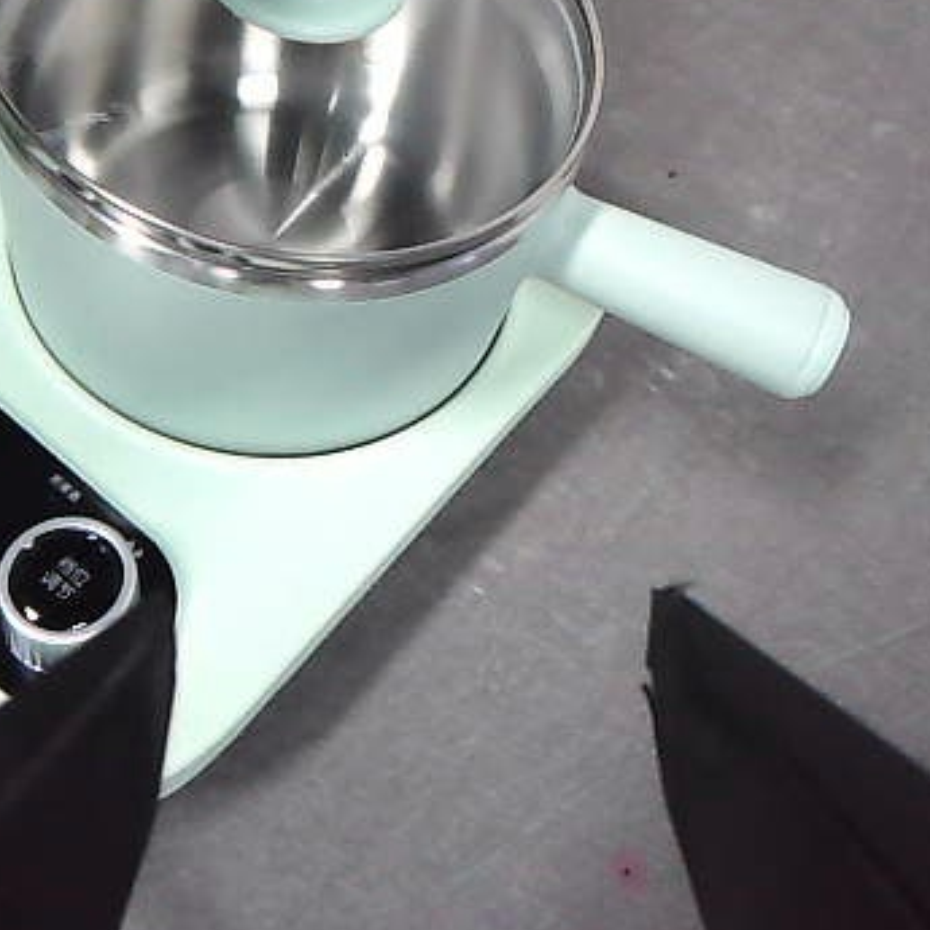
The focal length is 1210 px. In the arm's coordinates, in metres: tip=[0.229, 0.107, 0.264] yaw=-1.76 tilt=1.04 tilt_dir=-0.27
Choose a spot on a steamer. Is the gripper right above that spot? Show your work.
Steamer: at (257, 322)
Spot straight below the gripper: below the picture
Offset right in the picture ≈ -0.021 m
Offset up in the picture ≈ 0.125 m
Picture right, in the arm's axes = (cos(yaw), sin(yaw)) = (cos(-1.76), sin(-1.76)) = (-0.188, -0.982)
Picture up, in the arm's axes = (-sin(yaw), cos(yaw)) = (0.982, -0.188)
Move = offset right × picture right + offset up × picture up = -0.021 × (-0.188, -0.982) + 0.125 × (0.982, -0.188) = (0.127, -0.003) m
Target = tip + move = (0.229, 0.107) + (0.127, -0.003) = (0.356, 0.104) m
Distance to move = √(0.127² + (-0.003)²) = 0.127 m
Lined up (within 0.02 m)? 0.127 ≥ 0.02, so no
